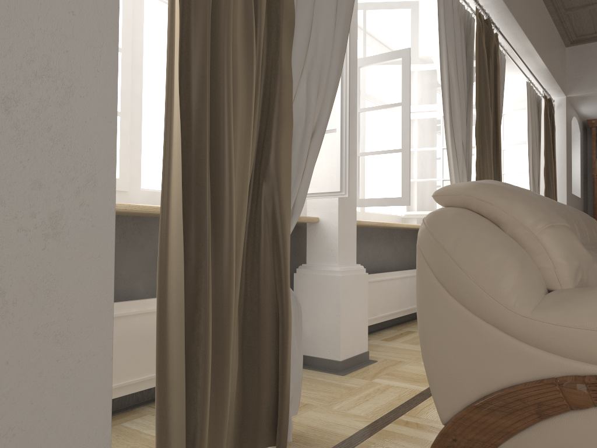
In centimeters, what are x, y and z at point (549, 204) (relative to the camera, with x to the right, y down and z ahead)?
(91, -7, 186)

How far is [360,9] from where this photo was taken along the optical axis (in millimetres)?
3363

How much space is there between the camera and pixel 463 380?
1560mm

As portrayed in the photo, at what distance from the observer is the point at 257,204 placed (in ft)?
5.26

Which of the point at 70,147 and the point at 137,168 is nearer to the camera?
the point at 70,147

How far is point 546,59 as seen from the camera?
15.8 ft

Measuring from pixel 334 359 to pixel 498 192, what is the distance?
1344mm

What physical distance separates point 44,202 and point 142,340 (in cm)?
124

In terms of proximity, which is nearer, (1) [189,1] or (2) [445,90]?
(1) [189,1]

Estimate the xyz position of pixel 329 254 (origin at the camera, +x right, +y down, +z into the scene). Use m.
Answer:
(0.17, 0.16, 2.75)

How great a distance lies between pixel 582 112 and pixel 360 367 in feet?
17.8

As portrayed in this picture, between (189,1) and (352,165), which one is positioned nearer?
(189,1)

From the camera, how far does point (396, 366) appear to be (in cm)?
280

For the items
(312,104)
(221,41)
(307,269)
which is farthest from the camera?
(307,269)

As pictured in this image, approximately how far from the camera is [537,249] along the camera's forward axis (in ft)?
5.19

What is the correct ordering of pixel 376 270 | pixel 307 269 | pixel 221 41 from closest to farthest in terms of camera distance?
1. pixel 221 41
2. pixel 307 269
3. pixel 376 270

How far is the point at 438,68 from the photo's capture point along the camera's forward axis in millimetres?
4501

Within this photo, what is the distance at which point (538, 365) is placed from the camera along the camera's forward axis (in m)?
1.44

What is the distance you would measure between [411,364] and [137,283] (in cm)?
156

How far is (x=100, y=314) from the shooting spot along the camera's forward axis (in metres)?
0.97

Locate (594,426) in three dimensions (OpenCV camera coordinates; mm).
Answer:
(776, 532, 1357)

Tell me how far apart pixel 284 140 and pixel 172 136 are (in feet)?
1.42

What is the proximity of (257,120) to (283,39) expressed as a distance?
11.4 inches
